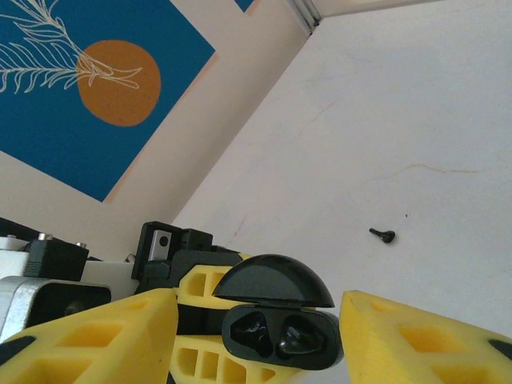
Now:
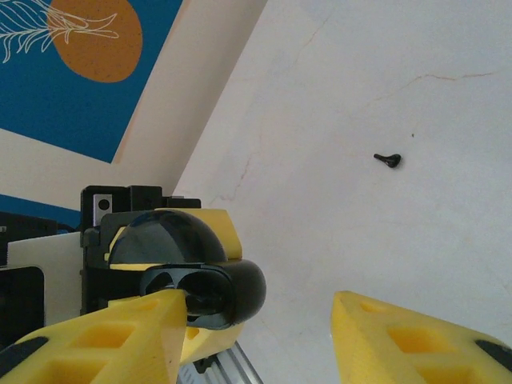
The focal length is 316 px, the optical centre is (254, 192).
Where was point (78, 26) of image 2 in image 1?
[103, 72]
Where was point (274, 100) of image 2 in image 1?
[275, 166]
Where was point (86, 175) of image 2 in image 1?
[74, 210]
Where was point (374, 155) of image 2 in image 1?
[370, 229]
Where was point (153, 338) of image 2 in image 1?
on the gripper
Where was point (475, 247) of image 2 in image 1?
hidden
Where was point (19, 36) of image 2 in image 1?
[47, 72]
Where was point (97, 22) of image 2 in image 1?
[122, 72]
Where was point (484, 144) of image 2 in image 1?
[471, 231]
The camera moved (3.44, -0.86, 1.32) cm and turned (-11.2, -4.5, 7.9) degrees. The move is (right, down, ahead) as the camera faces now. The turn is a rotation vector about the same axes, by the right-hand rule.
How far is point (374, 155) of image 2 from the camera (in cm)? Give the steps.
In image 1: (370, 229)
Lens distortion: small
Without the rotation = (370, 229) rotated by (11.2, 4.5, -7.9) degrees = (399, 149)
Shift in x = 399 - 374 = 25 px
Pixels from centre = 399 - 254 = 145 px
Depth = (focal length * move right - pixels from centre * move ahead) / shift = (316 * 3.44 - 145 * 1.32) / 25 = (1087.04 - 191.4) / 25 = 895.64 / 25 = 35.8 cm
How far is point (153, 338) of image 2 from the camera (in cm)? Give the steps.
In image 1: it moves with the camera, so can't triangulate
Depth ~ 6.7 cm
